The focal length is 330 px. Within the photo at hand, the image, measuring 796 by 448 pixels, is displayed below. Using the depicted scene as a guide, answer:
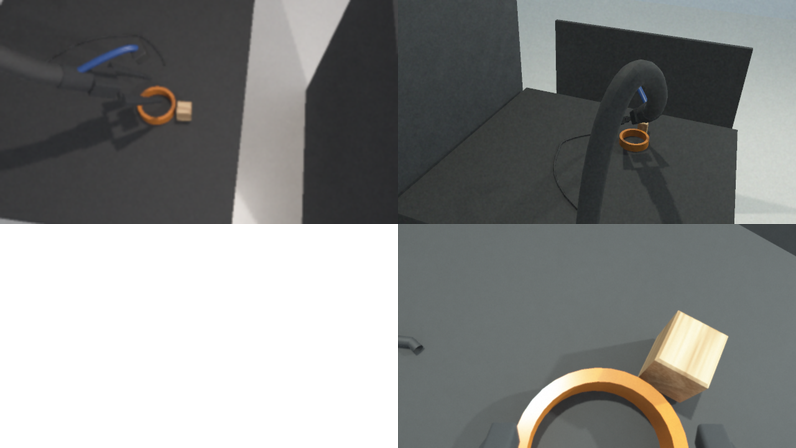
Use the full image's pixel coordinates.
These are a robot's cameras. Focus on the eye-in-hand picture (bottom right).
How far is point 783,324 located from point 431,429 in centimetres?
23.9

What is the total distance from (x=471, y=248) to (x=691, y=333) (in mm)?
158

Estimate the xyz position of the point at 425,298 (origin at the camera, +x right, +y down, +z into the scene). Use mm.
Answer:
(-109, -24, 213)

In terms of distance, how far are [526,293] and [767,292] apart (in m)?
0.175

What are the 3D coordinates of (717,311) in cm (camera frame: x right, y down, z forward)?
(8.5, -1.7, 23.6)

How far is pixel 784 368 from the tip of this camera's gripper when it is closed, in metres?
0.164

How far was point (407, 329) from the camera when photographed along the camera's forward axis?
0.204 m

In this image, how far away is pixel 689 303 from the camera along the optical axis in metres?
0.235

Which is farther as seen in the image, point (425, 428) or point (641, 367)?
point (641, 367)

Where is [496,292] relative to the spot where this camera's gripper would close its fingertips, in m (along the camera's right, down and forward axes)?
(-0.070, -0.063, 0.102)

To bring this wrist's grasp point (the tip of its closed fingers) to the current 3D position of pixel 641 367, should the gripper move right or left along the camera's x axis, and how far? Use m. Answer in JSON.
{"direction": "right", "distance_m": 0.025}

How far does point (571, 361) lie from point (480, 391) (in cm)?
5.6

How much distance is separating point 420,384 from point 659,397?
0.137m

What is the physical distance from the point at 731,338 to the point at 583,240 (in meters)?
0.125

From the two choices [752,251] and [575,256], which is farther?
[752,251]

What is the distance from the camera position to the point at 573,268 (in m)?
0.234

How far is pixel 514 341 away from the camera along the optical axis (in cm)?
21.0

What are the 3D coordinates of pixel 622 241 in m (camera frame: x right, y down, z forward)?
(0.019, -0.070, 0.248)

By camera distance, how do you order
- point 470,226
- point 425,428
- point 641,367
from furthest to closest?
point 470,226 → point 641,367 → point 425,428

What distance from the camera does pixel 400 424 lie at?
18.5 centimetres

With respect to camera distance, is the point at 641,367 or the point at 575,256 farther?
the point at 575,256

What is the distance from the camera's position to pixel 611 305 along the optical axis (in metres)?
0.227

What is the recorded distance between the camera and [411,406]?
0.189m

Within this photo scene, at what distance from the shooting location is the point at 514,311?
21.7 centimetres

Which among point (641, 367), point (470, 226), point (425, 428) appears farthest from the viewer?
point (470, 226)

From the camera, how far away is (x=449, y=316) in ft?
0.691
